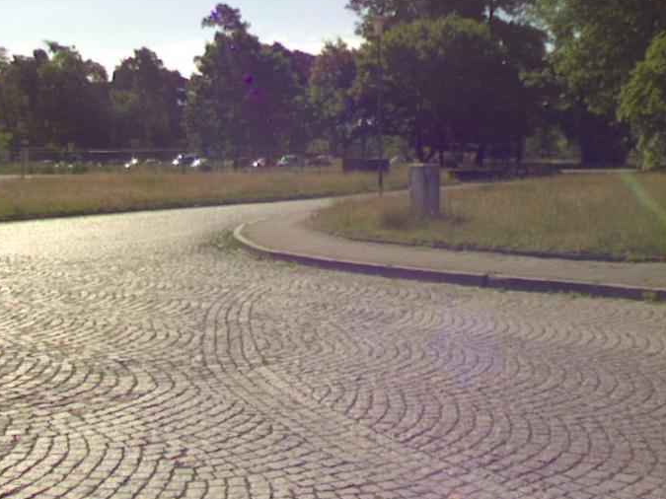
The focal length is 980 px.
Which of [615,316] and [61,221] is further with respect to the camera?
[61,221]

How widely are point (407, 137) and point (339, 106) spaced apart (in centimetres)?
572

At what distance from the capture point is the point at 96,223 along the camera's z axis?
88.7 ft

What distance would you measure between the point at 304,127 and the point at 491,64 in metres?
15.0

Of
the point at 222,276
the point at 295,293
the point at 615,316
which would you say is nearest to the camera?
the point at 615,316

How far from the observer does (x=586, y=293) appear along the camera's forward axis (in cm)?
1080

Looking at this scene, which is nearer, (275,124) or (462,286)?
(462,286)

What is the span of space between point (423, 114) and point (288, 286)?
5711 cm

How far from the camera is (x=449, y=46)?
6819cm

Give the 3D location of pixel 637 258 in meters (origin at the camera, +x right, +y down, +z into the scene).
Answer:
(3.76, 0.08, 12.55)

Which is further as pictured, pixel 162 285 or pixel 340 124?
pixel 340 124

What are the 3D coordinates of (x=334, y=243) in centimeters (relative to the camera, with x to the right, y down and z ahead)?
(1, -13, 1738)

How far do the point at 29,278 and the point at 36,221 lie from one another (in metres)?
15.7

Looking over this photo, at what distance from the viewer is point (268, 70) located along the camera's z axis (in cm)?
7717

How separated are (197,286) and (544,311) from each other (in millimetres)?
4583

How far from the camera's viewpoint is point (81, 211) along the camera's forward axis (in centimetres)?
2989

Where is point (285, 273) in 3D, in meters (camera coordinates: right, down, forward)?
(-0.69, 0.32, 14.29)

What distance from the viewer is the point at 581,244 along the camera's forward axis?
1326 cm

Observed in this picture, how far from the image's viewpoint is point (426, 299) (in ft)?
36.0

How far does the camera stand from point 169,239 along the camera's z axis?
2108cm

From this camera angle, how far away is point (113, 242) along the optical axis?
2018 cm

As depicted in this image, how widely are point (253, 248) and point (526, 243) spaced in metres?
5.54

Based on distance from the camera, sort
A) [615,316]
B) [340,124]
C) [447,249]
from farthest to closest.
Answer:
[340,124]
[447,249]
[615,316]
